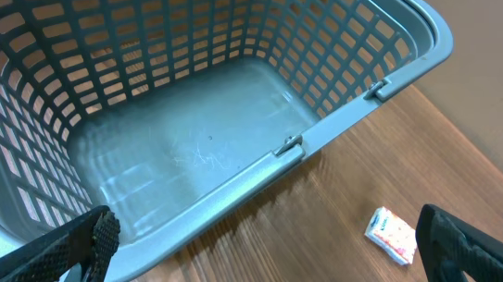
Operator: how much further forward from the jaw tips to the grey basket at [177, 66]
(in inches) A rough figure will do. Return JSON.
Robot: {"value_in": 16}
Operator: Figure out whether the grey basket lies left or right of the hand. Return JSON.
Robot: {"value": "left"}
